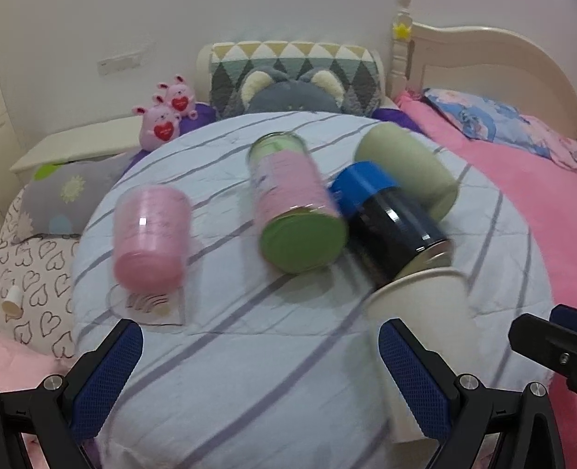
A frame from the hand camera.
Estimate depth: the surface at (x=362, y=421). No need to be exact. Tell me briefly. Answer: About 14 cm.
depth of the surface at (x=265, y=198)
No need to be exact. Tell me briefly. Answer: Estimated at 21 cm.
Camera distance of the surface at (x=393, y=171)? No need to be exact. Tell me briefly. Answer: It's roughly 26 cm from the lens.
